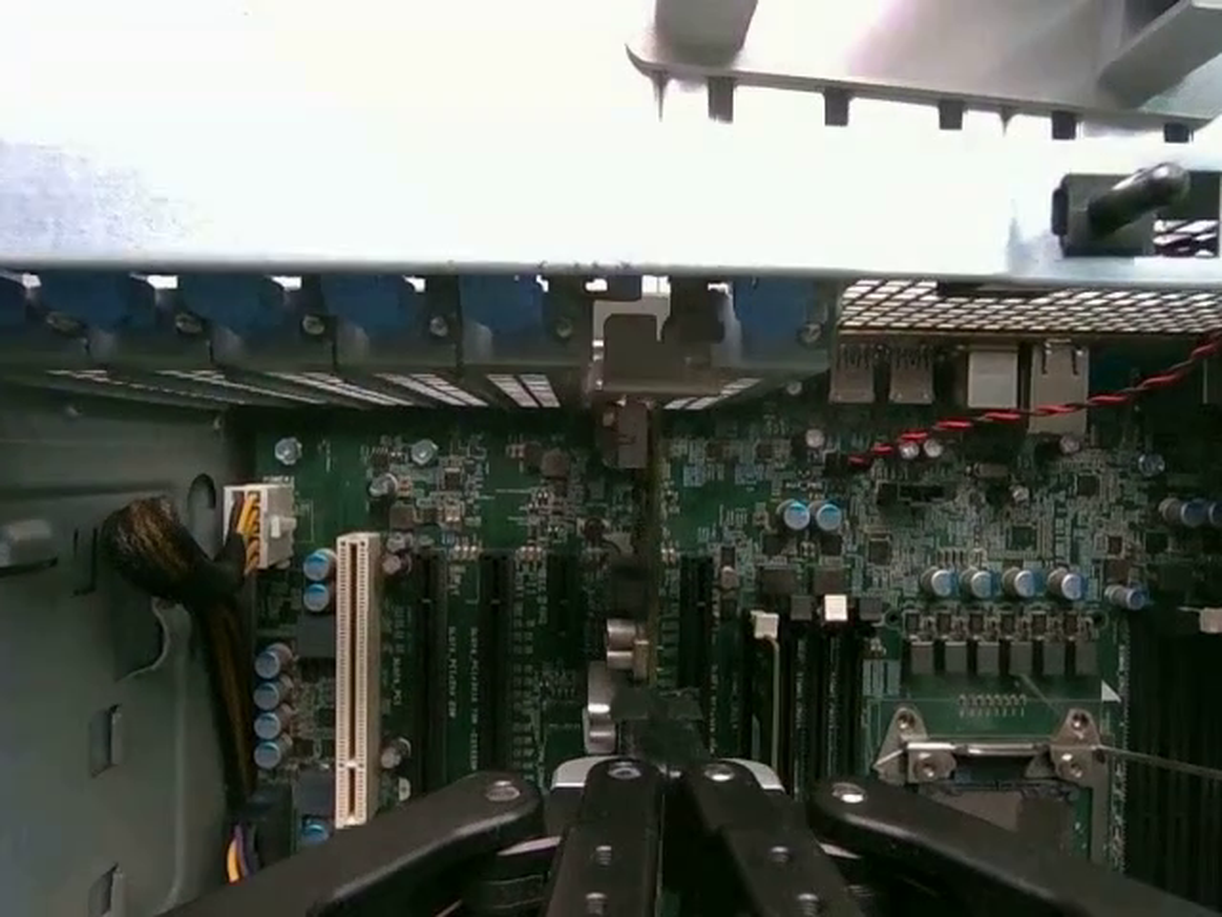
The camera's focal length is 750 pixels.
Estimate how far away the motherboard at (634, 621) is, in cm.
23.6
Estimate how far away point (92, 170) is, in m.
0.080
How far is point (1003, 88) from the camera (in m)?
0.250
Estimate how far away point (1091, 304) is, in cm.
16.6
